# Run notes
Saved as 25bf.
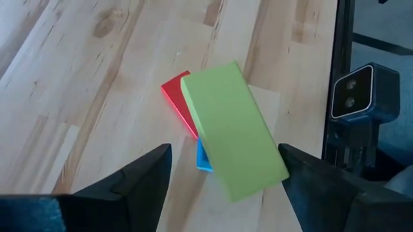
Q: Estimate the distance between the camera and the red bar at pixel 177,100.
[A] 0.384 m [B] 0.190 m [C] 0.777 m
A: B
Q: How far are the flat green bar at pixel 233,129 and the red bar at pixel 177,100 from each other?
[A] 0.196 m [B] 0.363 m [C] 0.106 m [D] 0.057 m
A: C
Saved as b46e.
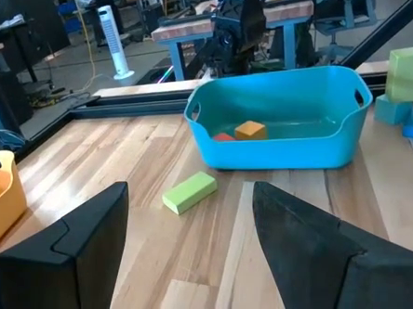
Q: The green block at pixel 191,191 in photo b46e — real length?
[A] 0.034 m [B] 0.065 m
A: B
